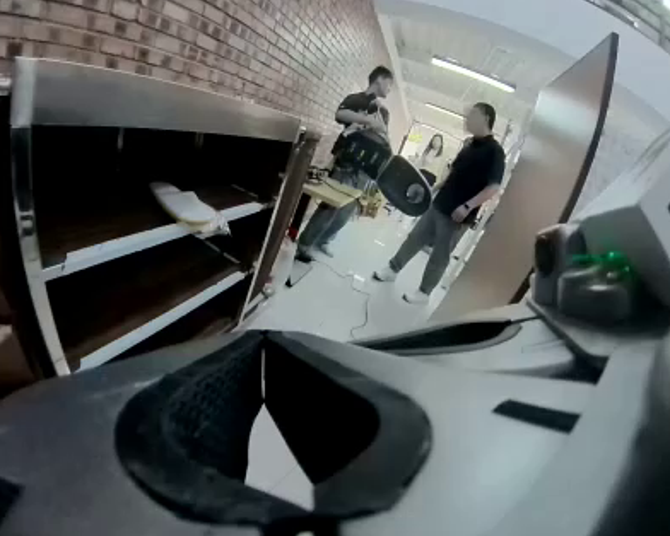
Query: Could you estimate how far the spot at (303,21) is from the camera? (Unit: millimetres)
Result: It's roughly 1103 mm from the lens.
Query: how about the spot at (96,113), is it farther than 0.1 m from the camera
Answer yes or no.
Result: Yes
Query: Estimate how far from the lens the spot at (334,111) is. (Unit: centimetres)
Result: Its depth is about 220.4 cm.
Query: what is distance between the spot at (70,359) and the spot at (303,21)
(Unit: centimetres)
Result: I get 190.3 cm.
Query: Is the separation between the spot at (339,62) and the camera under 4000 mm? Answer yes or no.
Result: Yes
